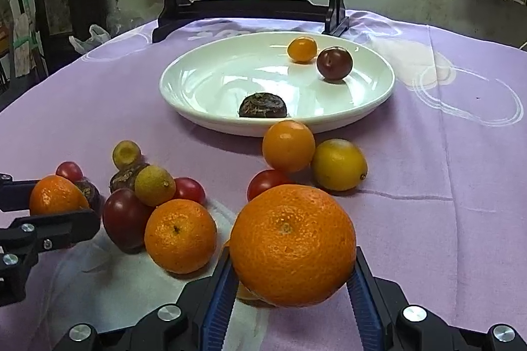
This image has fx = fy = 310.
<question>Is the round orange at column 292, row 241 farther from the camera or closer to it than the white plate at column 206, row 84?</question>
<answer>Closer.</answer>
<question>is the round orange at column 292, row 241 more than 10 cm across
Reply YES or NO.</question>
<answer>NO.</answer>
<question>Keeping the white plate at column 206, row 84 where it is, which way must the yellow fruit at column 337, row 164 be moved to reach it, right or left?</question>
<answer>Left.</answer>
